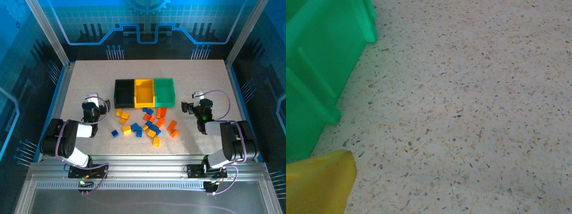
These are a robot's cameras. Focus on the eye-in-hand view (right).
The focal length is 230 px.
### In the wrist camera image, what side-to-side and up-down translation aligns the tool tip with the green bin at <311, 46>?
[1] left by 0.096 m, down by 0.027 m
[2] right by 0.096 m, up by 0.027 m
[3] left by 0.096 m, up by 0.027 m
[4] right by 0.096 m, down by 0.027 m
[3]

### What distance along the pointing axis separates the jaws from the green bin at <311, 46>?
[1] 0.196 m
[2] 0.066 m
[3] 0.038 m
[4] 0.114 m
[2]

